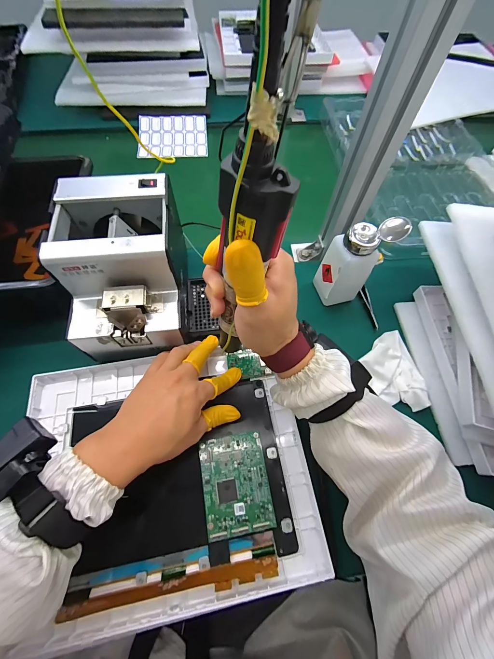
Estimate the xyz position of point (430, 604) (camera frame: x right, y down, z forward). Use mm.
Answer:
(132, 198, 197)

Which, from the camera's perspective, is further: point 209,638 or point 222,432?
point 209,638

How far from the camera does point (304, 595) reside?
0.42 metres

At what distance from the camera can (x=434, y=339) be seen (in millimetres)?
381

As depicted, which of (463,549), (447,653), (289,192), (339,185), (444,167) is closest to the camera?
(289,192)

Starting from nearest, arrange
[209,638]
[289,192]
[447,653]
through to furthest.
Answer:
[289,192] → [447,653] → [209,638]

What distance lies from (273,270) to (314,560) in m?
0.29

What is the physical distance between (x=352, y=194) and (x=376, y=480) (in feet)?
1.06

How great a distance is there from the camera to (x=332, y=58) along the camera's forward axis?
62.2 centimetres

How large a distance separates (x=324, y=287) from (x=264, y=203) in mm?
269

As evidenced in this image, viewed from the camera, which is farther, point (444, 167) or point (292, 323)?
point (444, 167)

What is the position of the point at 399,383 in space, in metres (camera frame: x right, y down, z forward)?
(0.203, 0.071, 0.363)

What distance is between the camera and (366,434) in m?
0.24

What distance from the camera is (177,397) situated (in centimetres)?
27.3

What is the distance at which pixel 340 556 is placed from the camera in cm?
28.6

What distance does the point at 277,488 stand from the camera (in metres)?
0.30

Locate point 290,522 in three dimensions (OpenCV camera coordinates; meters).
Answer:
(0.045, 0.202, 0.286)

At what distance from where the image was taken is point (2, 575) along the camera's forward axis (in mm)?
177

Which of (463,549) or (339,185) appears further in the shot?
(339,185)

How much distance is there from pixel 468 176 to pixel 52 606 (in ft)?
2.90

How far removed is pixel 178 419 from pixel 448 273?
37.0 centimetres

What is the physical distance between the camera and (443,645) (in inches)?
6.89

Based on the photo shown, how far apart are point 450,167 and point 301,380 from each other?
63.7 centimetres
